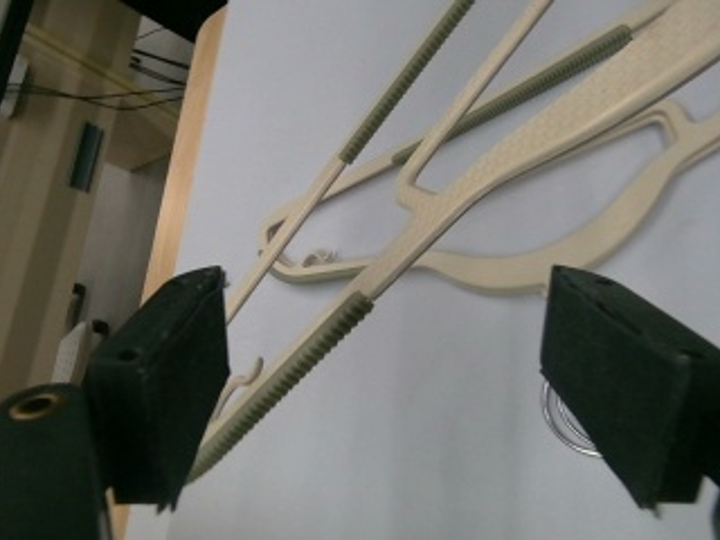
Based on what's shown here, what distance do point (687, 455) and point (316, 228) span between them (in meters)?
0.32

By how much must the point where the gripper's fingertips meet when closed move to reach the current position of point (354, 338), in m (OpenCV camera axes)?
(-0.008, 0.038, 0.212)

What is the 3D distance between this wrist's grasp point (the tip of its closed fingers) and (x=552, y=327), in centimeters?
3.8

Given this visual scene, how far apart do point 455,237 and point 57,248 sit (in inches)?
54.00

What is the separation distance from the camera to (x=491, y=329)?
270 mm

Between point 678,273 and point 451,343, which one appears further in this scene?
point 451,343

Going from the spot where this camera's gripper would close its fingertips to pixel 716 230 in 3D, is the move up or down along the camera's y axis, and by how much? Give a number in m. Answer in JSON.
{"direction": "up", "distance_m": 0.024}

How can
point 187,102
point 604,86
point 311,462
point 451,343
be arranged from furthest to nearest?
point 187,102
point 311,462
point 451,343
point 604,86

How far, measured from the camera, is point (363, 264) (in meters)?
0.33

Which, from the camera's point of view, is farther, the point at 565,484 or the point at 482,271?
the point at 482,271

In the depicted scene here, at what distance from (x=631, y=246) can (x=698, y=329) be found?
0.05 meters

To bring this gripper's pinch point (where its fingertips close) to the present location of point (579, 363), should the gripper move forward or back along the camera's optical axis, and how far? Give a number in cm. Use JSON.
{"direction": "back", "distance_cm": 2.5}

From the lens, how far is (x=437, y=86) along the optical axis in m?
0.34

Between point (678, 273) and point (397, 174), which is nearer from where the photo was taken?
point (678, 273)

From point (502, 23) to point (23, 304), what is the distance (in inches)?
54.09

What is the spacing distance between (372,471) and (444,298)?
0.368 ft

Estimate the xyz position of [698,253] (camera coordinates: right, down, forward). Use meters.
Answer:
(0.149, -0.007, 0.222)

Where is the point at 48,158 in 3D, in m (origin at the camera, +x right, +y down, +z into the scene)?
(-0.881, -0.315, 1.328)

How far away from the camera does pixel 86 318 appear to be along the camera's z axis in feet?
6.28

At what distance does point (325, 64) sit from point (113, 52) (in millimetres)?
1433

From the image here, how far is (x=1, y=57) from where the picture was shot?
99.1cm

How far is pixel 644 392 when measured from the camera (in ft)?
0.24

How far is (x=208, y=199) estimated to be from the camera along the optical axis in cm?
48.0

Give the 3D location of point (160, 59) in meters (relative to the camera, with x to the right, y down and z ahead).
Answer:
(-0.701, -0.740, 1.674)

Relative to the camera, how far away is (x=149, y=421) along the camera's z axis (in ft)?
0.23

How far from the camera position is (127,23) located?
1.57m

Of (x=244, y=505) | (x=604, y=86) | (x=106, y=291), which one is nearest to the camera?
(x=604, y=86)
